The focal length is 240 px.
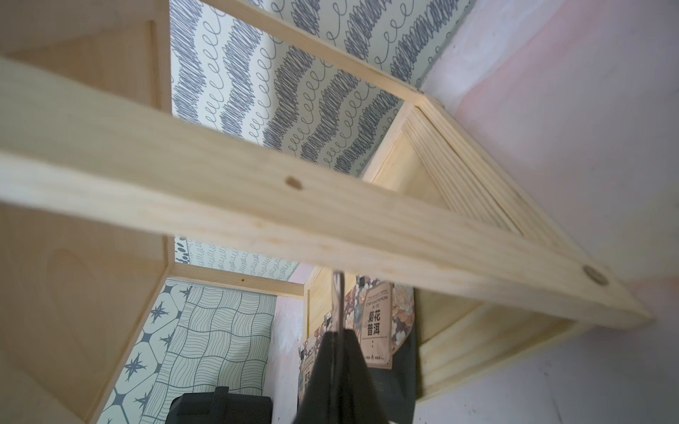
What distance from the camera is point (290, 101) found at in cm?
29.3

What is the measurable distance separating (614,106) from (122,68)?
240mm

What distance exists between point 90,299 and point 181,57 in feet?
0.757

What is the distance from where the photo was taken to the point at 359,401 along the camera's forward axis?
0.197 ft

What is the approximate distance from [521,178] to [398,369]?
11.6 cm

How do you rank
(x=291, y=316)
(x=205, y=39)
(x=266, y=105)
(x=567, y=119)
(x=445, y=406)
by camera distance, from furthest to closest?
(x=291, y=316)
(x=266, y=105)
(x=205, y=39)
(x=445, y=406)
(x=567, y=119)

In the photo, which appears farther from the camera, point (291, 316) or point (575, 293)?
point (291, 316)

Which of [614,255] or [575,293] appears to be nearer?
[575,293]

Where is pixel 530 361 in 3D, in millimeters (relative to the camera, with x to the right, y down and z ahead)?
(80, 60, 98)

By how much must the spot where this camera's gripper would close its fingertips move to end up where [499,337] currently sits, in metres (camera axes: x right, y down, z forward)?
(0.062, -0.004, -0.005)

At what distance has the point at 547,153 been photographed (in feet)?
0.369

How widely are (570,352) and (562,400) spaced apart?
0.016 m

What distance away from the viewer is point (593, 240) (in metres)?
0.089

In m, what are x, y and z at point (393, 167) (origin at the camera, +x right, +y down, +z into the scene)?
(0.049, -0.032, 0.202)

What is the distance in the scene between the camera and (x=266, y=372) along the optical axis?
1.988ft

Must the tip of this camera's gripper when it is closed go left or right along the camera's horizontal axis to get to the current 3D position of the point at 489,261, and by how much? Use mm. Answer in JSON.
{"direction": "right", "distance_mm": 35}

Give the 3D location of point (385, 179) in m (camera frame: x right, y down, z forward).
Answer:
(0.044, -0.023, 0.210)

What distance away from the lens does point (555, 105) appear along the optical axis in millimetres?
114

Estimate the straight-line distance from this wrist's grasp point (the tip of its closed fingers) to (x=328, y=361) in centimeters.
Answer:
2.2

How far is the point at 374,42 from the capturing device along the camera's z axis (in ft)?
0.800

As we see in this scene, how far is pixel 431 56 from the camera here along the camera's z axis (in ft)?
0.828

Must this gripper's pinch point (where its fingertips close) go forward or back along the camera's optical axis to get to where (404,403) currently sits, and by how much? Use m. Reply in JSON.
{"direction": "forward", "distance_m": 0.026}

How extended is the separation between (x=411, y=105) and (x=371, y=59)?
0.318 feet

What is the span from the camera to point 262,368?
658 mm

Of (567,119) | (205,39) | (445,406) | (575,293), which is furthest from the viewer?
(205,39)

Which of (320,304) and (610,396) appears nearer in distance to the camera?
(610,396)

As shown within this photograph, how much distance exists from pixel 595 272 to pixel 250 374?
2.501ft
